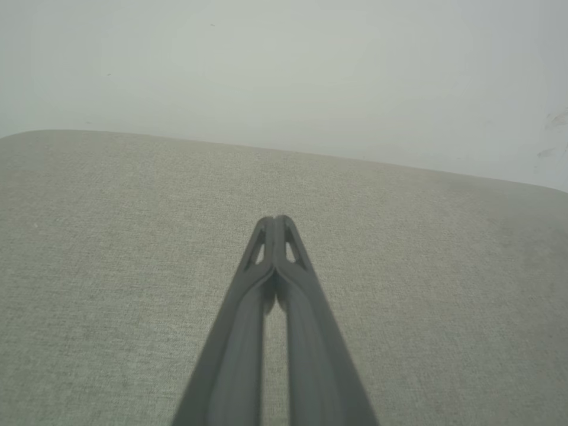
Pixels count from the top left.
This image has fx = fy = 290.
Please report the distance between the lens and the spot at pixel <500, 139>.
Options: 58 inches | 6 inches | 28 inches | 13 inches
28 inches
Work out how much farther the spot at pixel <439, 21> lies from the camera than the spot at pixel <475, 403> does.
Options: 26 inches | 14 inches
14 inches
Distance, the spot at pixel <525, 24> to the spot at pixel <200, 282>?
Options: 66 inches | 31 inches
31 inches
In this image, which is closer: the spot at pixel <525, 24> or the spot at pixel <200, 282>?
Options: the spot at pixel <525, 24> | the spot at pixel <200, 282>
the spot at pixel <200, 282>
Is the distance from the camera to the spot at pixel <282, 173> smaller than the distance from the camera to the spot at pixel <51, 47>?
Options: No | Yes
Yes
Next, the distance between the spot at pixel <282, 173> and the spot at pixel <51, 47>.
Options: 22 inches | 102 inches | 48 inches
22 inches
